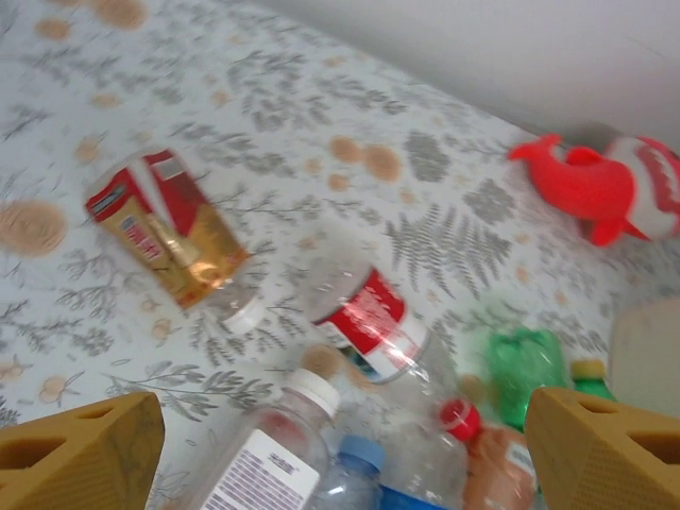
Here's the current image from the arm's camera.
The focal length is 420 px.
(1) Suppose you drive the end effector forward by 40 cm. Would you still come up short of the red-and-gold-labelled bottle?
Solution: no
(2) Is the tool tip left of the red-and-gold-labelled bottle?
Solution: no
